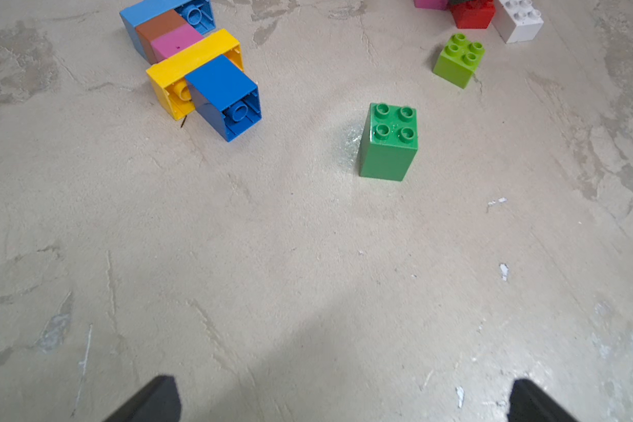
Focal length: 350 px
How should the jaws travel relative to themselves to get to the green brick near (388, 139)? right 2.6 centimeters; up 2.2 centimeters; forward 14.6 centimeters
